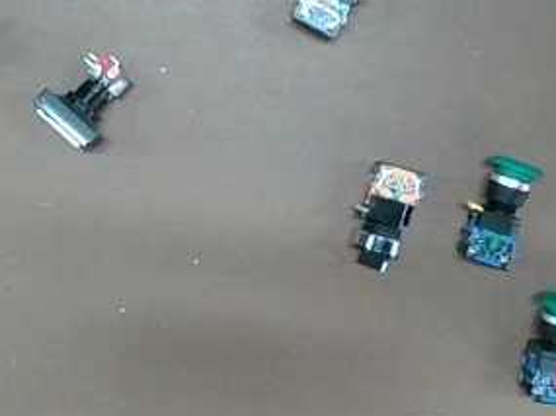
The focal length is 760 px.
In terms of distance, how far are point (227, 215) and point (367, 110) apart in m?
0.130

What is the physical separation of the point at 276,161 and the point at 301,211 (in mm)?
42

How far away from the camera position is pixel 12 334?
0.569 metres

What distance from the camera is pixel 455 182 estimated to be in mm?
569

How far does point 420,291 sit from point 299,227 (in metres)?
0.104

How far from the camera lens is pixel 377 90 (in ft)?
1.830

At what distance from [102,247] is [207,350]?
0.112m

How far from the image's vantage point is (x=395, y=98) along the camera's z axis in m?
0.559

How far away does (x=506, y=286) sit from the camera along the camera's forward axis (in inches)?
22.87

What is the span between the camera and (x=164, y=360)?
0.577 m

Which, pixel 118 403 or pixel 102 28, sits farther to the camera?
pixel 118 403

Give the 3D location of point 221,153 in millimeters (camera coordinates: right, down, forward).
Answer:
(-42, -41, 558)

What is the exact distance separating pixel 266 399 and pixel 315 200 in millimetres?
157

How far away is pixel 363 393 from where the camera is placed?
0.587m

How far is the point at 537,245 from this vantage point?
1.896 ft

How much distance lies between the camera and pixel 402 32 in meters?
0.553

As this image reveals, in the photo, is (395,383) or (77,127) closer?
(77,127)

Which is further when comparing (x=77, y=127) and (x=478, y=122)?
(x=478, y=122)

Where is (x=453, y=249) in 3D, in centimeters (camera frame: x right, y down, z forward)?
(13.1, 3.0, 57.5)

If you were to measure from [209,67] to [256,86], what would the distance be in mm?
37

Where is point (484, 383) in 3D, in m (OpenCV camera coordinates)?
(0.157, 0.133, 0.590)
